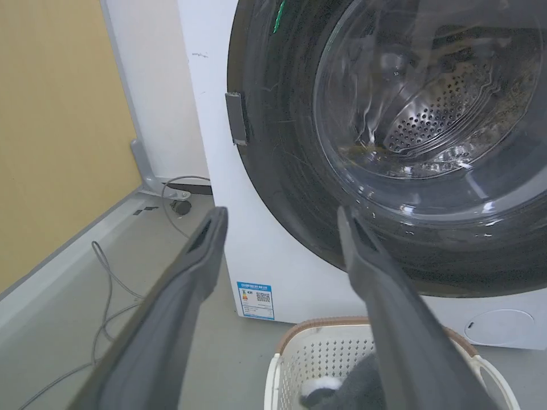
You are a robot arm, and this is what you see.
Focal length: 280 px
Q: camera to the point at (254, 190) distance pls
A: approximately 423 millimetres
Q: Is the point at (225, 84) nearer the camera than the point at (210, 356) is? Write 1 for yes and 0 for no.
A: 1
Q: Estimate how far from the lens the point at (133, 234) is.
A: approximately 972 millimetres
